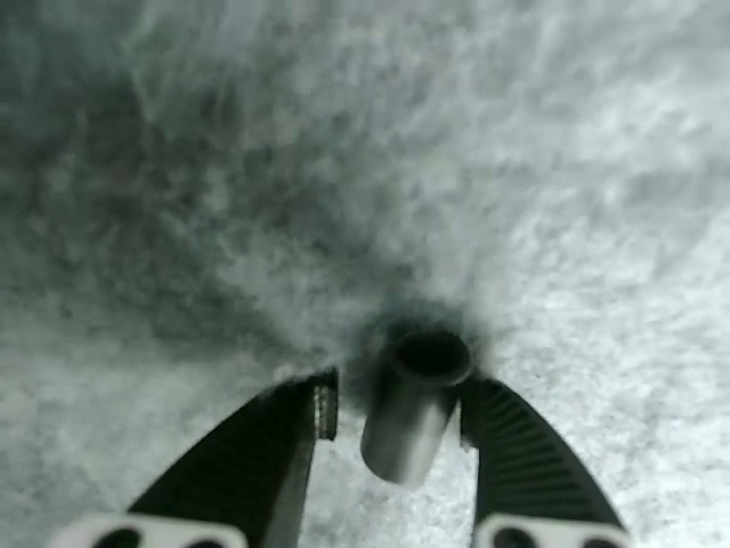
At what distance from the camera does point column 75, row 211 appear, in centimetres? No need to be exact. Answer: 11 cm
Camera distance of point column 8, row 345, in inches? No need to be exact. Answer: 5 in
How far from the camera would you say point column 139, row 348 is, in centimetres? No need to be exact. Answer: 12 cm
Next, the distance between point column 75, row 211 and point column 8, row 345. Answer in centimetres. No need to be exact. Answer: 4 cm
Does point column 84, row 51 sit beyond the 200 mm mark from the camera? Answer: no
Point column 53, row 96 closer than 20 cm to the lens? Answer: yes
